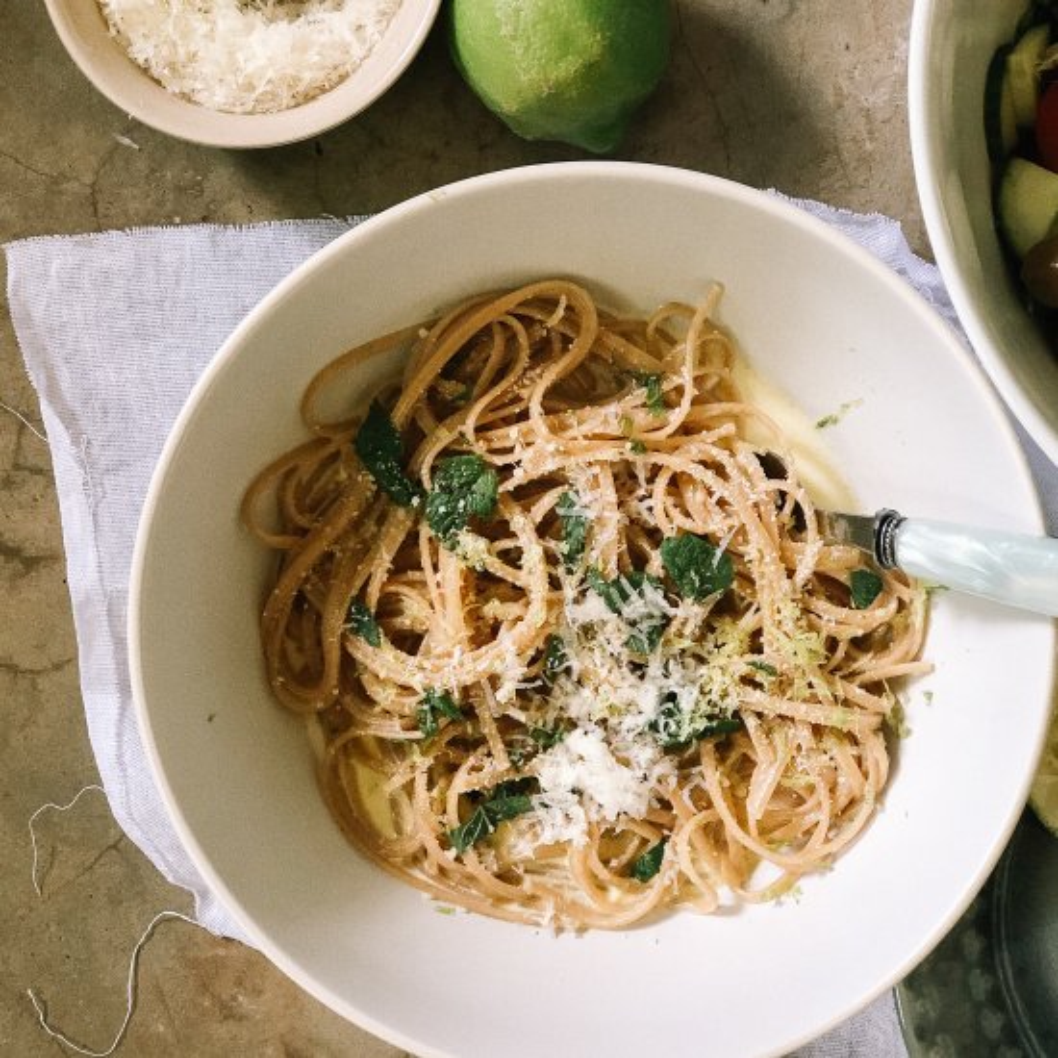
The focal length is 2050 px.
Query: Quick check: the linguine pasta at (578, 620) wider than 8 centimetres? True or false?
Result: True.
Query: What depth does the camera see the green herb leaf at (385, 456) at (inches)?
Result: Approximately 20.4 inches.
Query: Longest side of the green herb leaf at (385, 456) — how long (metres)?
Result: Approximately 0.027 metres.
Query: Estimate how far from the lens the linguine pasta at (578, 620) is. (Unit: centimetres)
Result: Approximately 51.0 centimetres.
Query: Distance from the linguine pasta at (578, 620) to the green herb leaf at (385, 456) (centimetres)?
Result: Approximately 6.4 centimetres.
